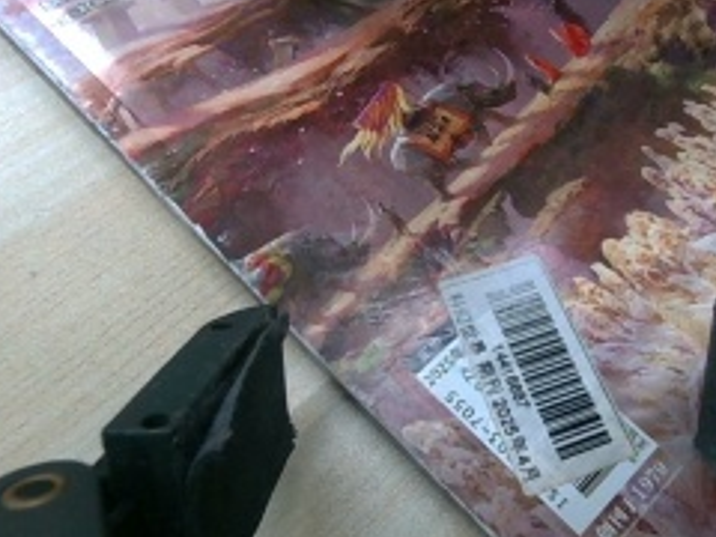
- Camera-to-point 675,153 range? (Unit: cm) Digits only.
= 12.4
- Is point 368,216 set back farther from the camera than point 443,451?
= yes
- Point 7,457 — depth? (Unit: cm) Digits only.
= 11.5
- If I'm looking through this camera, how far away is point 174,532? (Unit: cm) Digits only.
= 6.5
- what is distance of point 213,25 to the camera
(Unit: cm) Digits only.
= 15.7
